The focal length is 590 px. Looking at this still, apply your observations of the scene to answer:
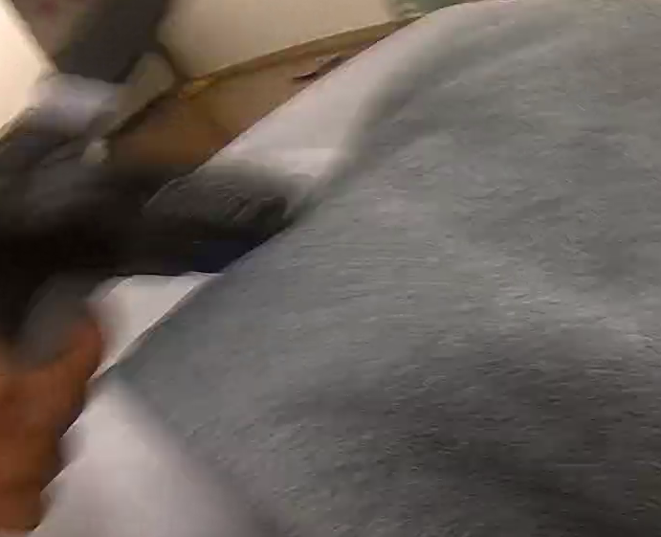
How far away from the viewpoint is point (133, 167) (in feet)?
0.582

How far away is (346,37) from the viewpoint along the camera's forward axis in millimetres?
3074

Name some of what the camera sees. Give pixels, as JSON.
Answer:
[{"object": "grey garment", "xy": [580, 317]}]

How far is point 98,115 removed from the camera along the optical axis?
185mm

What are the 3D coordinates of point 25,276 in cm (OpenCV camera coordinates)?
(-9.2, -0.3, 16.4)

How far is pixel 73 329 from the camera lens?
169 millimetres

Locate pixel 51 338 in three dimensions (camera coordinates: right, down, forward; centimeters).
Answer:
(-8.5, 1.6, 16.5)

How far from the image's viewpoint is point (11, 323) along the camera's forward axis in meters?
0.161

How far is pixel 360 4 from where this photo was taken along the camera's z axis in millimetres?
2809

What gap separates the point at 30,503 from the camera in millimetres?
170

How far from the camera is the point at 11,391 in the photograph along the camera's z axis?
6.06 inches
